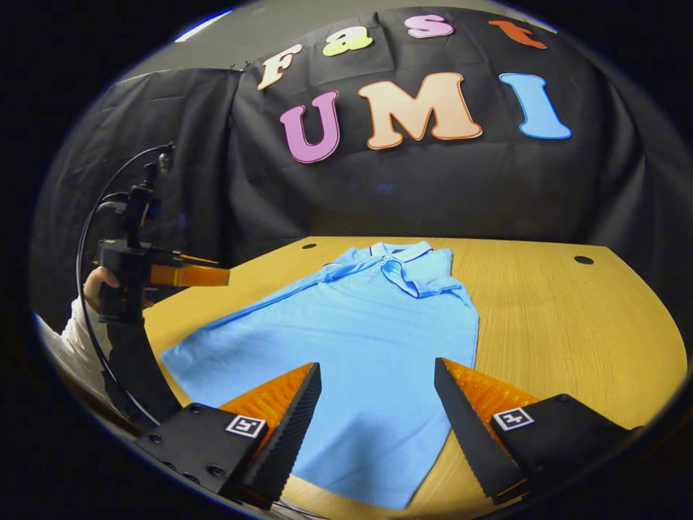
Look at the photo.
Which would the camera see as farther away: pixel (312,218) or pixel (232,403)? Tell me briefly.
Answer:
Of pixel (312,218) and pixel (232,403), the more distant from the viewpoint is pixel (312,218).
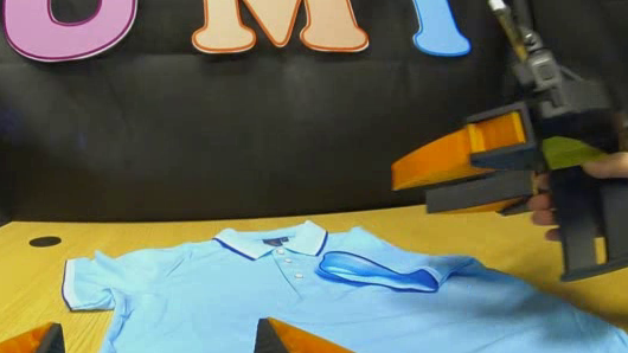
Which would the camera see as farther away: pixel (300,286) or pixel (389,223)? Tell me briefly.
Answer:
Of pixel (300,286) and pixel (389,223), the more distant from the viewpoint is pixel (389,223).
